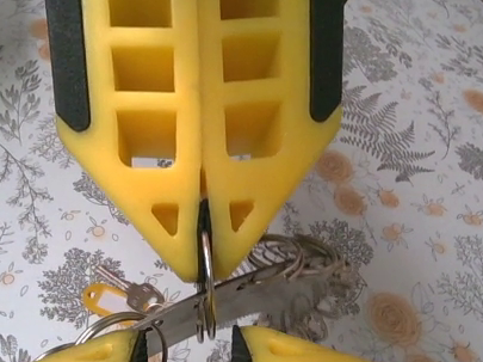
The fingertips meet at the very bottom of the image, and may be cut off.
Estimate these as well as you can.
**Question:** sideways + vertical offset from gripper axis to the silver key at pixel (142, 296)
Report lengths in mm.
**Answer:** The alignment correction needed for the silver key at pixel (142, 296) in the gripper's own frame is 29 mm to the left and 145 mm down.

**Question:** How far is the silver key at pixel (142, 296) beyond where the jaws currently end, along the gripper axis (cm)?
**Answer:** About 18.8 cm.

